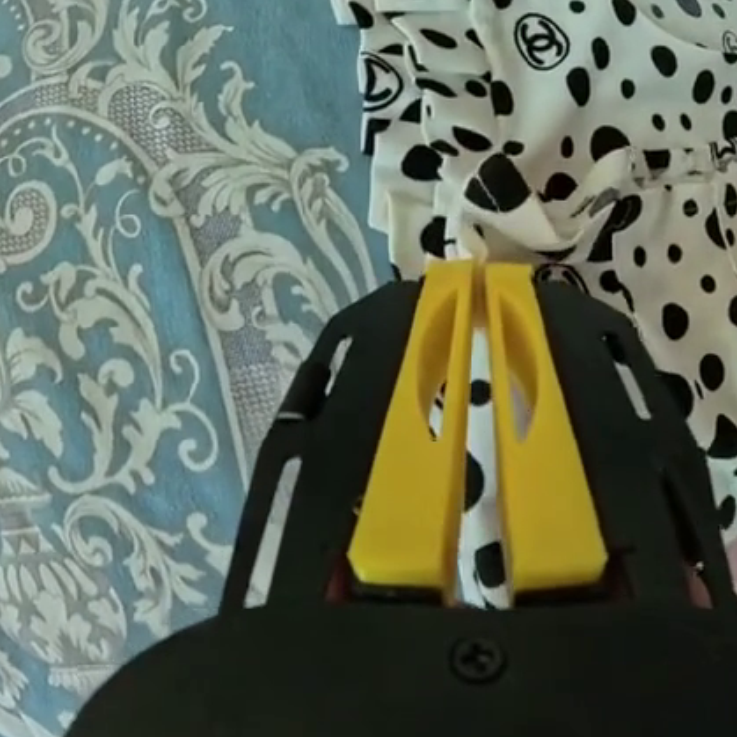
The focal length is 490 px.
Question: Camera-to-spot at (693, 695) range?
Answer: 4.3 centimetres

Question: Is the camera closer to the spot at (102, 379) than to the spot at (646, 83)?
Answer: yes

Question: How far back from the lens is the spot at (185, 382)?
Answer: 26.1 centimetres

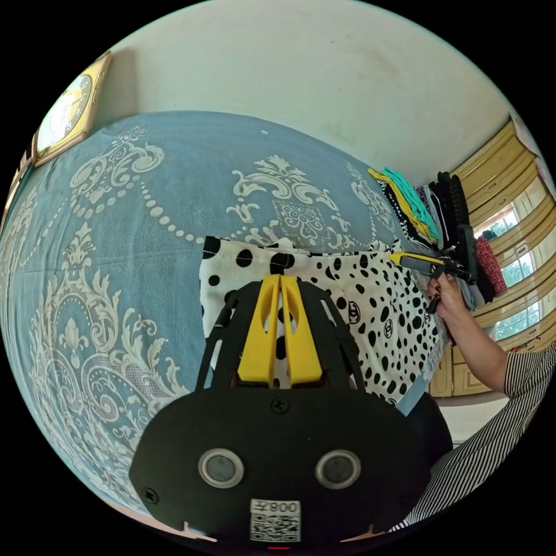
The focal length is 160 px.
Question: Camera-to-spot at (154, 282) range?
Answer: 20.6 centimetres

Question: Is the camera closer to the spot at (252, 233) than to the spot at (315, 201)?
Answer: yes

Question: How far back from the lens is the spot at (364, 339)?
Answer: 31.4 centimetres

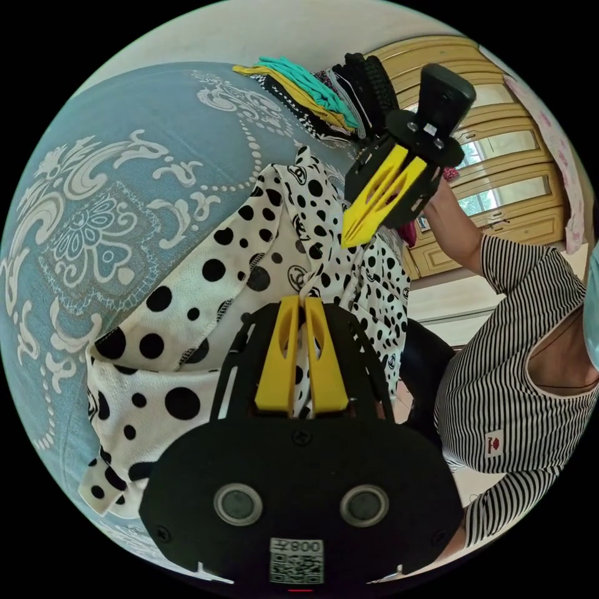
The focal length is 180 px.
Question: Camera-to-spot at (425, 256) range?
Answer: 175.3 centimetres

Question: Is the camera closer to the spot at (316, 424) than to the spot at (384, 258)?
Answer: yes

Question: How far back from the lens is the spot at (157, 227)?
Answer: 14.5 centimetres

